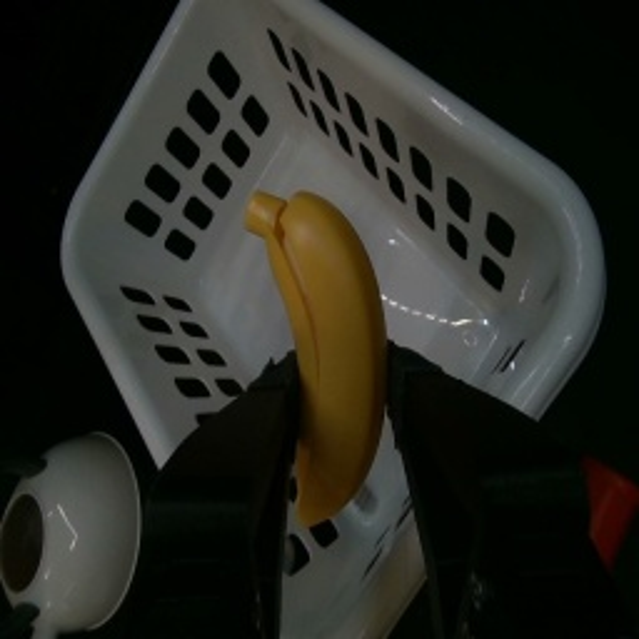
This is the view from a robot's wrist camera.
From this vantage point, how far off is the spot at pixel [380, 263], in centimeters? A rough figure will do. About 31 centimeters
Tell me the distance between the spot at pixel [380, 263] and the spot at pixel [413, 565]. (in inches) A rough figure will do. About 7 inches
